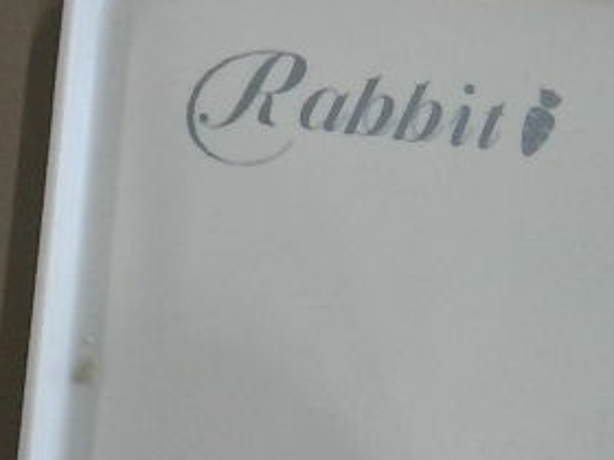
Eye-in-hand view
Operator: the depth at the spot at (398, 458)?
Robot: 22.5 cm
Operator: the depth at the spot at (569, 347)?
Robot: 24.0 cm
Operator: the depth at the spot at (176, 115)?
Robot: 22.5 cm
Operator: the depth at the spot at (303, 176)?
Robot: 23.0 cm
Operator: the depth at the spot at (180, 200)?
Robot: 22.2 cm
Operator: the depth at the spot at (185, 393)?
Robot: 21.5 cm
